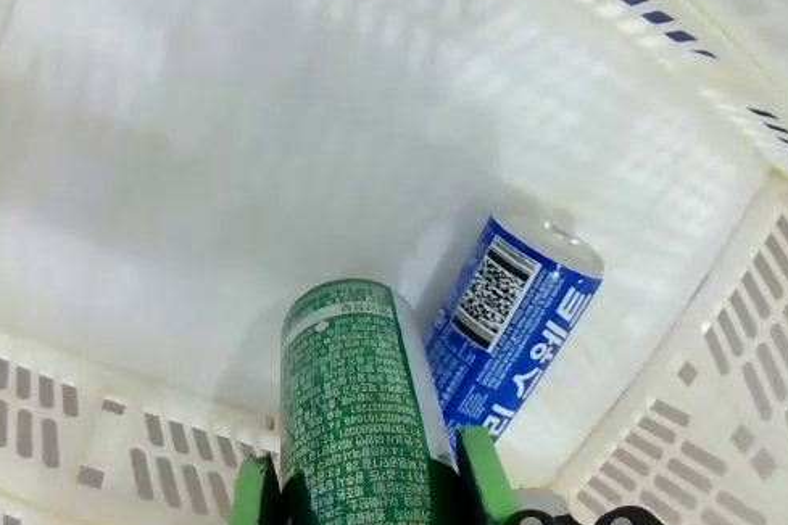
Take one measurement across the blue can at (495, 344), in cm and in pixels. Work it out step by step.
Real size ≈ 4.9 cm
Endpoints: (439, 315), (544, 371)
Size in the image = √((544 - 439)² + (371 - 315)²) = 119 px
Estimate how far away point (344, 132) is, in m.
0.223
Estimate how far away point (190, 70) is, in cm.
20.5
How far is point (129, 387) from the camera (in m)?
0.258
